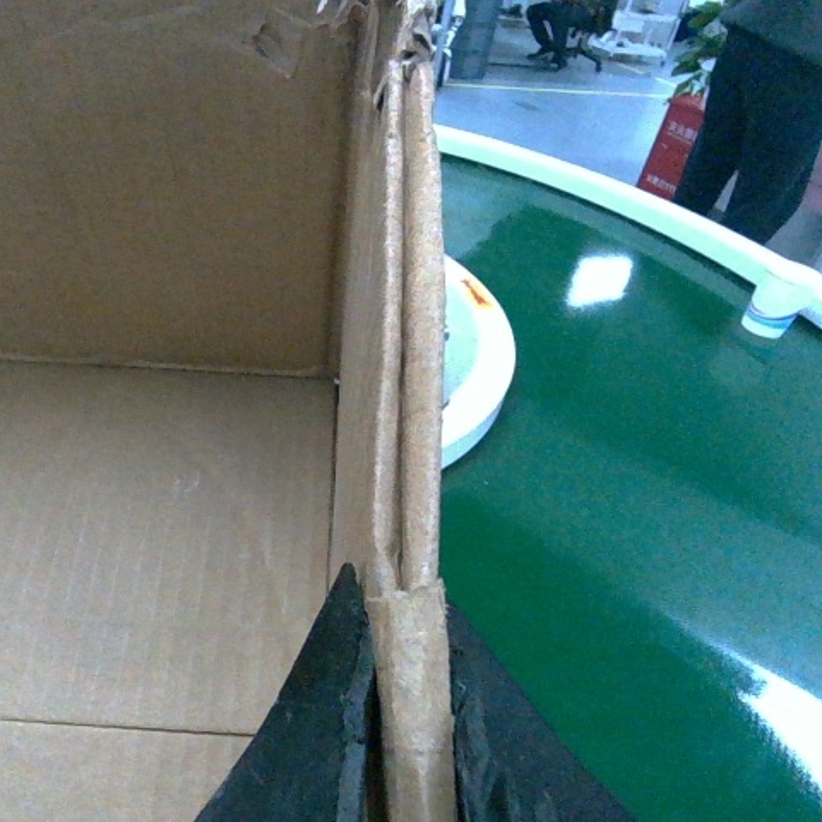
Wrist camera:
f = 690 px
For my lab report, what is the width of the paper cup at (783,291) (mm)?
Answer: The paper cup at (783,291): about 60 mm.
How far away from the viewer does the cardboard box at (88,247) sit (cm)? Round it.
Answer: Roughly 24 cm.
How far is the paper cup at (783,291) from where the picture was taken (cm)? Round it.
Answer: I'd estimate 85 cm.
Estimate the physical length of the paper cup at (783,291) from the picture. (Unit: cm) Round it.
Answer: close to 10 cm
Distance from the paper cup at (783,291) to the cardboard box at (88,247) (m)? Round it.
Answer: Around 0.90 m, point to point.
